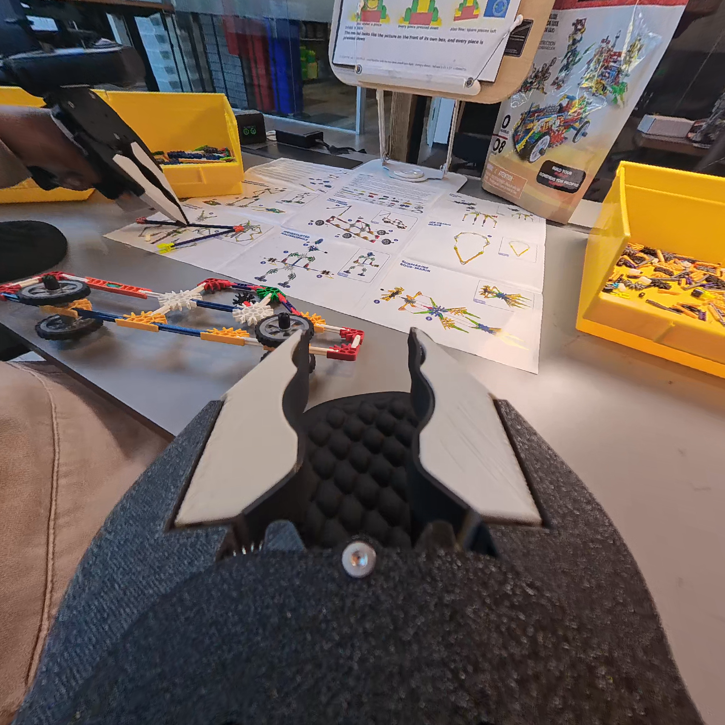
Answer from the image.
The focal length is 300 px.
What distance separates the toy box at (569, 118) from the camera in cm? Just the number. 45.7
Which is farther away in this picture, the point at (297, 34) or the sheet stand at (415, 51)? point at (297, 34)
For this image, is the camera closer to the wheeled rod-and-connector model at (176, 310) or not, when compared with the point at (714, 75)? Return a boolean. true
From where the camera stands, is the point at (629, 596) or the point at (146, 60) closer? point at (629, 596)
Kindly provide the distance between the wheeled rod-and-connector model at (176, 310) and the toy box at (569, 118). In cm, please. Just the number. 61.0
